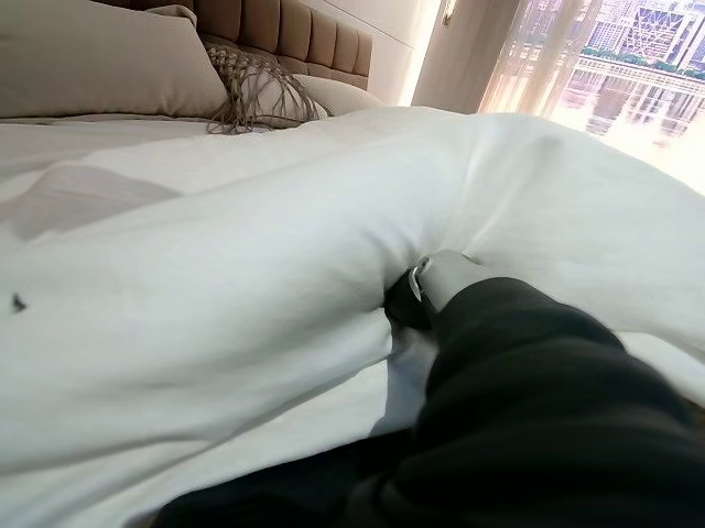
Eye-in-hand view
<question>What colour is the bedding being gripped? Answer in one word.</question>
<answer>White</answer>
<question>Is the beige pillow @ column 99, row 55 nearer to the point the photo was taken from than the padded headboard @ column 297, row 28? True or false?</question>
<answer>true</answer>
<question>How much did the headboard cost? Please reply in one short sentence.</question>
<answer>I can't tell its price from the photo.</answer>
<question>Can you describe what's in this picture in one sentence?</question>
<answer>A dark-sleeved arm with a gripper is grasping white bedding on a bed with pillows and a padded headboard, near a bright window with a view of water and city buildings.</answer>
